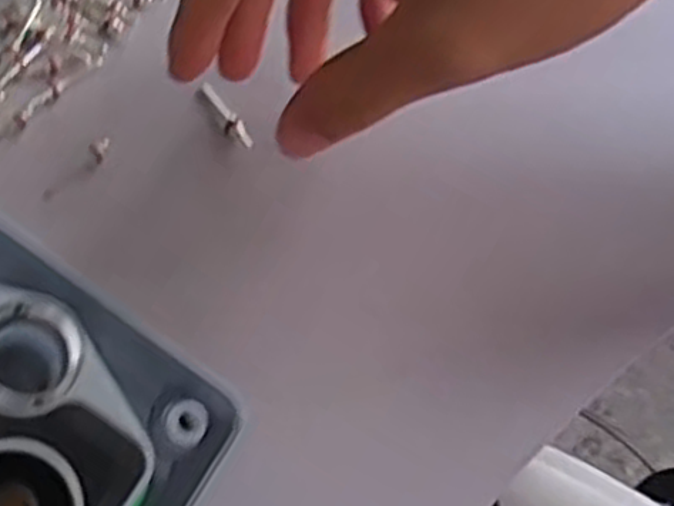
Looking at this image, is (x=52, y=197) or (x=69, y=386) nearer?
(x=69, y=386)

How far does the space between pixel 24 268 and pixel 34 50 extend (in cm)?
11.1

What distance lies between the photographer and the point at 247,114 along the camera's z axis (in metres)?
0.323

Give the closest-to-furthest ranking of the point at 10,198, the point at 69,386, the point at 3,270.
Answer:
the point at 69,386
the point at 3,270
the point at 10,198

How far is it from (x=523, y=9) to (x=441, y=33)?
1.9 centimetres

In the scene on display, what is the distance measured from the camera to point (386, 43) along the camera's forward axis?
232mm

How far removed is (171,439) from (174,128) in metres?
0.117

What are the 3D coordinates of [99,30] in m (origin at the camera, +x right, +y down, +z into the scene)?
(-0.085, -0.079, 0.332)

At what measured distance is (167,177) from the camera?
0.319 metres

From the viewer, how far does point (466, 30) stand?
219 mm

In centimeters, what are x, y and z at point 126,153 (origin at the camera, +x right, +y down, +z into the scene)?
(-7.1, -3.4, 31.9)

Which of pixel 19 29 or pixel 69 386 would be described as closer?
pixel 69 386

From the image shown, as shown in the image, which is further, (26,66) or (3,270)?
(26,66)

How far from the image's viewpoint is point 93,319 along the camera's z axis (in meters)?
0.247

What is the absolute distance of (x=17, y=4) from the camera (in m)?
0.329

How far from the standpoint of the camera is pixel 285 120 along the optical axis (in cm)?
26.0

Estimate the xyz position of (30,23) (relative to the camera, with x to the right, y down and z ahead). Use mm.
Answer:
(-108, -81, 327)

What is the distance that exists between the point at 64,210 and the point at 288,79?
0.086 meters

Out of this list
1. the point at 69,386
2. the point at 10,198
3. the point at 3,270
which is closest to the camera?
the point at 69,386

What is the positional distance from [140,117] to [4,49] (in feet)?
0.178

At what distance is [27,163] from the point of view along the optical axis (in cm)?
31.1

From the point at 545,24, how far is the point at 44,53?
0.185 meters

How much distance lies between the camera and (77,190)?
0.312 metres
